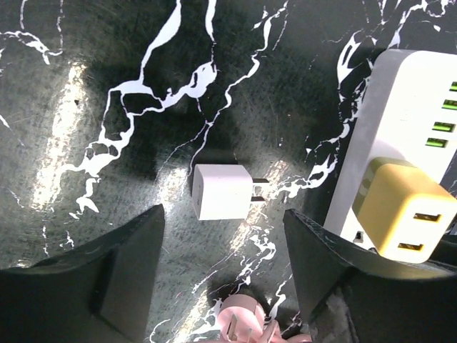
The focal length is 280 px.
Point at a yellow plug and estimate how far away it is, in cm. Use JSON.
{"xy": [405, 212], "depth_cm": 12.8}
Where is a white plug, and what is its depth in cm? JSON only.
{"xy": [223, 187], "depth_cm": 15.0}
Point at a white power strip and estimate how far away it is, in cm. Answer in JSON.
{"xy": [410, 86], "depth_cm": 15.0}
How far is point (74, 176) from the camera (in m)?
0.150
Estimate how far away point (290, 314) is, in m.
0.263
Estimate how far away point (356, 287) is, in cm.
6.8
